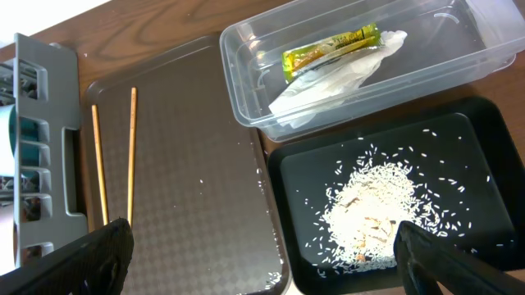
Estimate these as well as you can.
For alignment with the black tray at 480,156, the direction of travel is right.
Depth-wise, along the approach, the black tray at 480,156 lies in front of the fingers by 217 mm.
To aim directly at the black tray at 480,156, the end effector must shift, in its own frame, down.
